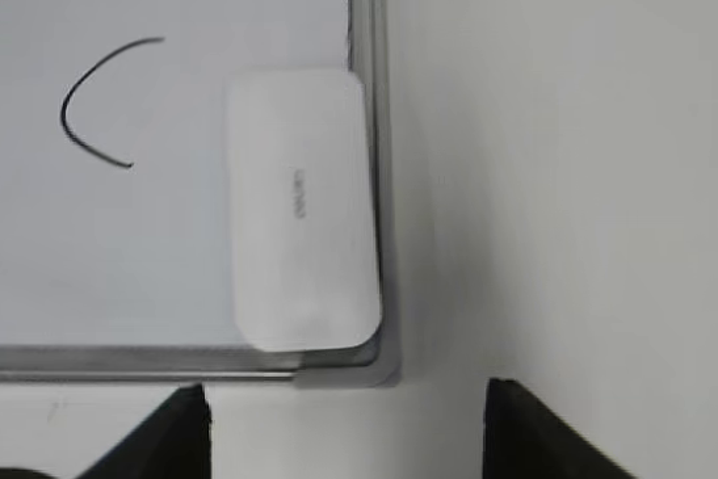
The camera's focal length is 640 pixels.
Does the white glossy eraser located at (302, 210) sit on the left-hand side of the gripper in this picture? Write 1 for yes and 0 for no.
1
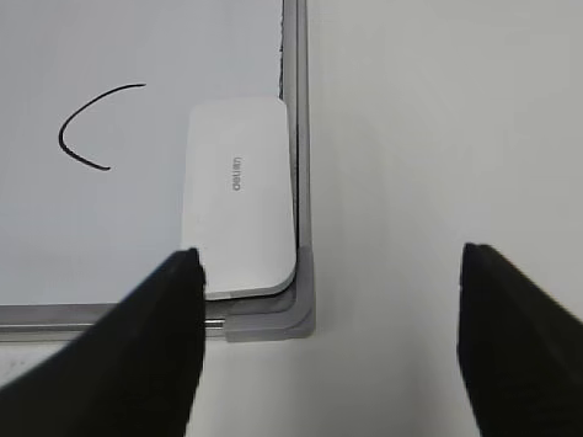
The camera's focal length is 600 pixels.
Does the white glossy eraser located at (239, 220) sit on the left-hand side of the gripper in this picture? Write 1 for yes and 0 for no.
1
